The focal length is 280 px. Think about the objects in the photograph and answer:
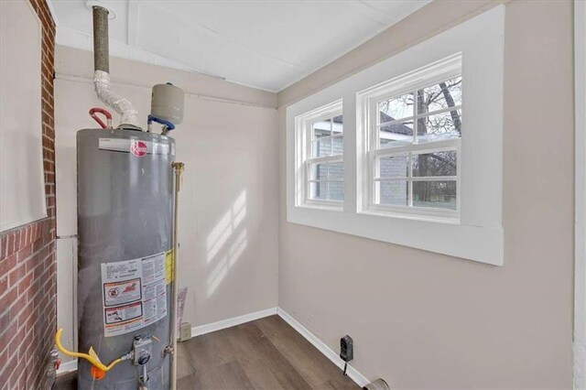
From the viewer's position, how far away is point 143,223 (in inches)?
52.2

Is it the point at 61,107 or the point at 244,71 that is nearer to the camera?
the point at 61,107

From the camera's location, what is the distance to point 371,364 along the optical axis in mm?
1864

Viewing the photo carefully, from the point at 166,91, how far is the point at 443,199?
1608 millimetres

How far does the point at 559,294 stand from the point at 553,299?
33 millimetres

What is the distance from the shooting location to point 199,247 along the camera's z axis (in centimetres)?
254

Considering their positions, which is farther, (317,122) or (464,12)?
(317,122)

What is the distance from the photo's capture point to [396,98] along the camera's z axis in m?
1.83

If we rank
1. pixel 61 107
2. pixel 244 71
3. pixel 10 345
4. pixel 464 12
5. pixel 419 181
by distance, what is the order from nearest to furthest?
pixel 10 345, pixel 464 12, pixel 419 181, pixel 61 107, pixel 244 71

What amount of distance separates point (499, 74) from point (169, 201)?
5.39 feet

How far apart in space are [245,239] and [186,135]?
1115 millimetres

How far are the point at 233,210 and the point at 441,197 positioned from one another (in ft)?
5.96

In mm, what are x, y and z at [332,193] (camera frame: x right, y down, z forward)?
(343, -12, 2418)

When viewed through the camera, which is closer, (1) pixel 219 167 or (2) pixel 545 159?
(2) pixel 545 159

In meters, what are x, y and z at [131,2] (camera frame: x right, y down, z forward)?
(-0.95, -1.14, 1.66)

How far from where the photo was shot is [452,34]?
4.52 ft

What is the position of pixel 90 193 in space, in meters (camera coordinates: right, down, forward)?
(-0.92, -0.01, 1.27)

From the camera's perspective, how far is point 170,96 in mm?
1501

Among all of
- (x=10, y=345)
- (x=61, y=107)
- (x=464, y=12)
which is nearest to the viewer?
(x=10, y=345)

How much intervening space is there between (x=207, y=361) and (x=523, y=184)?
2317mm

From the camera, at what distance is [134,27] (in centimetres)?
191

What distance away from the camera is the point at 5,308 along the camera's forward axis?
102cm

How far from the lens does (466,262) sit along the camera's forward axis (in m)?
1.34
